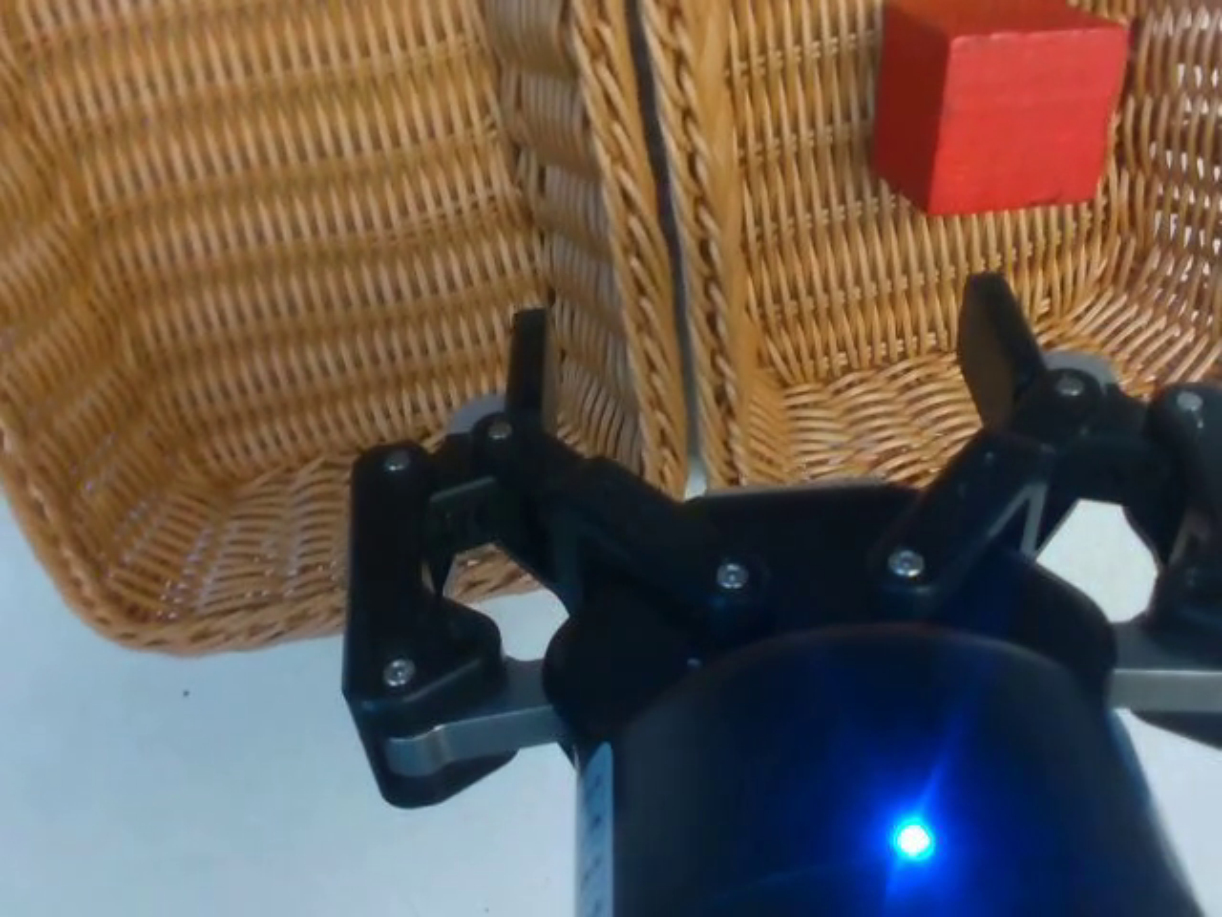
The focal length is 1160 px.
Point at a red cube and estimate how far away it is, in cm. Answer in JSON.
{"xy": [997, 100], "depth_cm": 31.9}
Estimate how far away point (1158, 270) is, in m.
0.404
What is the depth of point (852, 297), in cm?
40.1
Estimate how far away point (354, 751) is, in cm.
49.4
